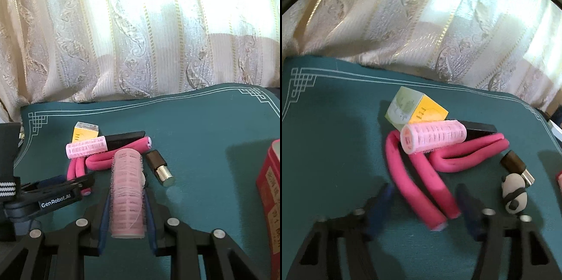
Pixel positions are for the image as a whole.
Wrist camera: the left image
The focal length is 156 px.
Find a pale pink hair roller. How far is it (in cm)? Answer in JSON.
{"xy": [127, 195], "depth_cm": 10.7}
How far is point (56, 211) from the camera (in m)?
0.222
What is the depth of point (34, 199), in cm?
12.5
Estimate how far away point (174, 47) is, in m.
0.277
